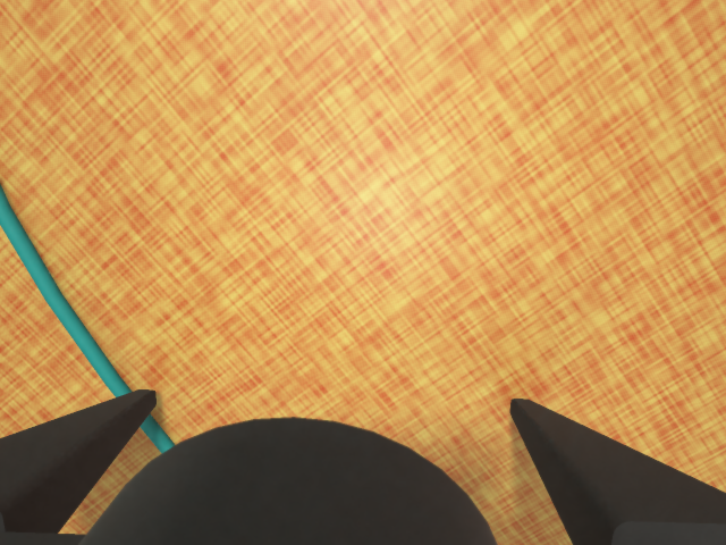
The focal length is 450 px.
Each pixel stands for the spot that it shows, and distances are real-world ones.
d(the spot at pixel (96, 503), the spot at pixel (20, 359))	5 centimetres
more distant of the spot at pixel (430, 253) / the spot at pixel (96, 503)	the spot at pixel (96, 503)
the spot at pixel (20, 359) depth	13 centimetres
